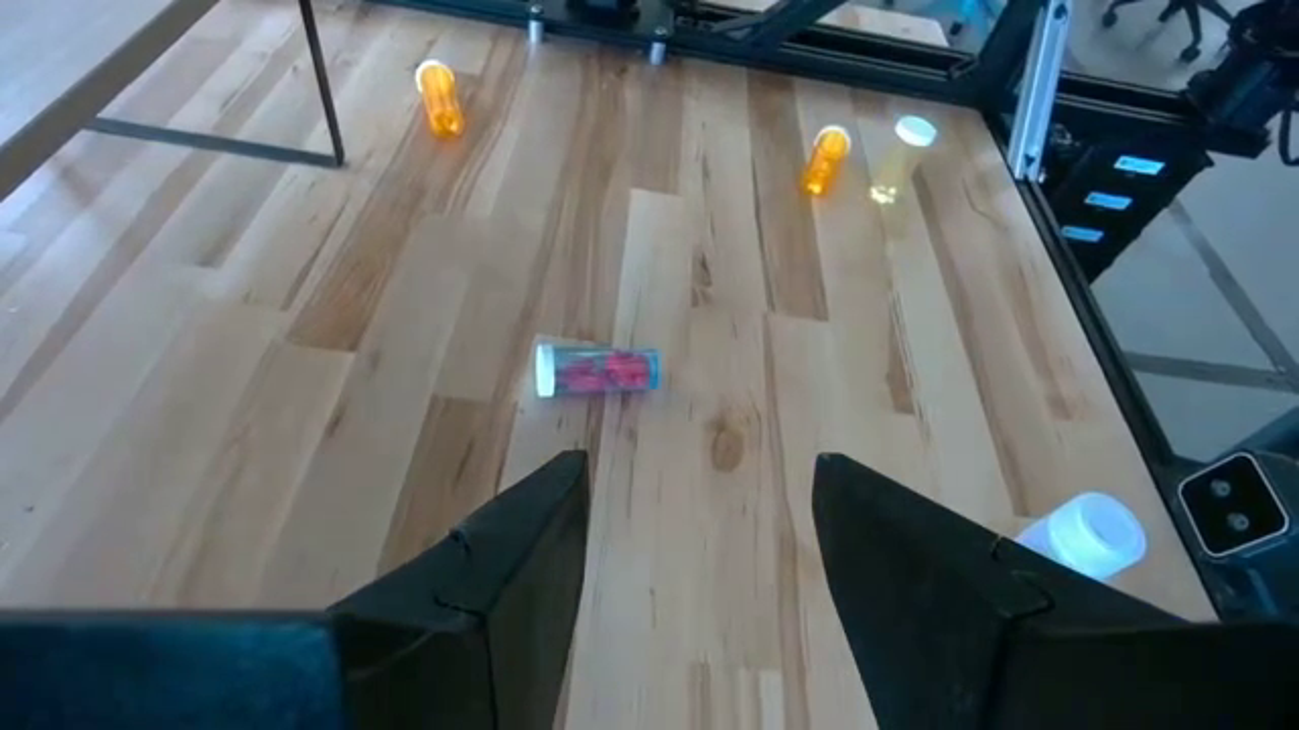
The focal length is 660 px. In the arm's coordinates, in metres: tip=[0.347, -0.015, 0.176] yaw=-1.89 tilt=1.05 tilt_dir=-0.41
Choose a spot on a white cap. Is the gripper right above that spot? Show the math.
White cap: at (918, 132)
Spot straight below the gripper: below the picture
Gap right in the picture ≈ 0.196 m
Gap up in the picture ≈ 0.367 m
Picture right, in the arm's axes = (cos(yaw), sin(yaw)) = (cos(-1.89), sin(-1.89)) = (-0.314, -0.949)
Picture up, in the arm's axes = (-sin(yaw), cos(yaw)) = (0.949, -0.314)
Move = gap right · picture right + gap up · picture up = 0.196 · (-0.314, -0.949) + 0.367 · (0.949, -0.314) = (0.287, -0.301) m
New position = tip + move = (0.347, -0.015) + (0.287, -0.301) = (0.634, -0.316) m
Distance to move = √(0.287² + (-0.301)²) = 0.416 m
Lined up (within 0.02 m)? 0.416 ≥ 0.02, so no
